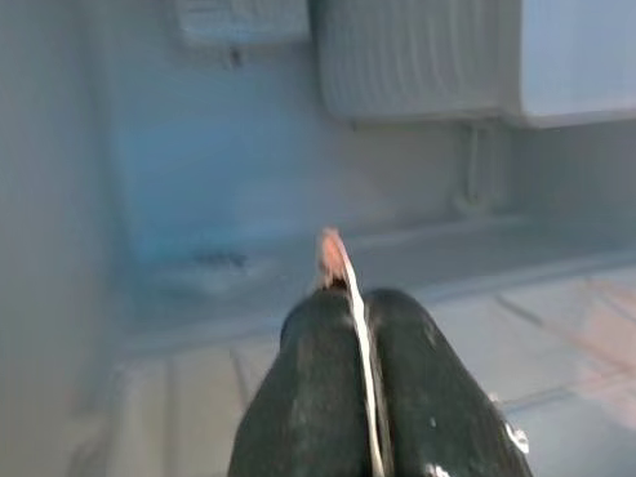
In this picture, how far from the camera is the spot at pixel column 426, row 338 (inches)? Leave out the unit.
2.9
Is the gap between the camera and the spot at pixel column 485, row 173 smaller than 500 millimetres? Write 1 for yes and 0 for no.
1
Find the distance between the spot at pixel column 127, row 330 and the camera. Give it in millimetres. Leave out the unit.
300
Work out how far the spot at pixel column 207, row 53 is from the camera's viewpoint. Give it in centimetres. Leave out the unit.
36.5
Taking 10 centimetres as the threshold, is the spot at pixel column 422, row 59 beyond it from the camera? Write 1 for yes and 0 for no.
1
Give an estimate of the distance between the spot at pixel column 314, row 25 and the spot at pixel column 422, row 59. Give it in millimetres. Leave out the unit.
150
